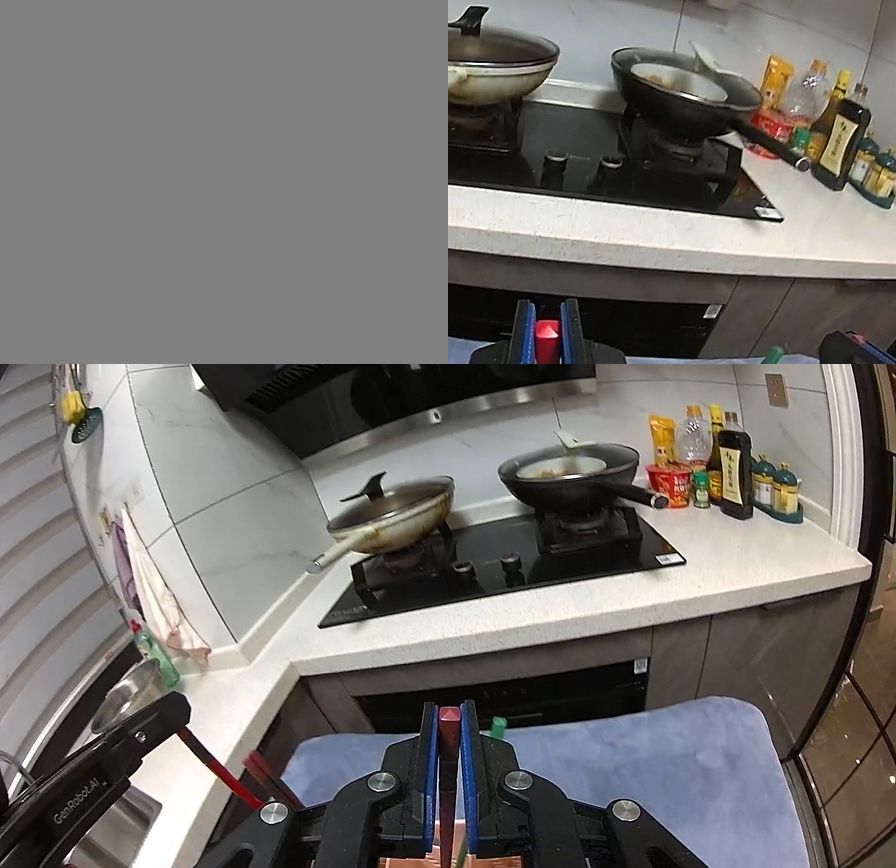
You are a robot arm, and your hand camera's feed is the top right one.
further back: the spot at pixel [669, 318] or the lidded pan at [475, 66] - The spot at pixel [669, 318].
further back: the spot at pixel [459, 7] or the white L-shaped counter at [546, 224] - The spot at pixel [459, 7].
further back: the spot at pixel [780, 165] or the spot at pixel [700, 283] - The spot at pixel [780, 165].
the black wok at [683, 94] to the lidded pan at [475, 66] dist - 355 millimetres.
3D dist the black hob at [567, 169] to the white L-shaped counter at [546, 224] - 172 millimetres.
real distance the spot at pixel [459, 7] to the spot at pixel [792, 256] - 907 millimetres.
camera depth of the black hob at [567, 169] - 715 millimetres.
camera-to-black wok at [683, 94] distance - 731 millimetres.
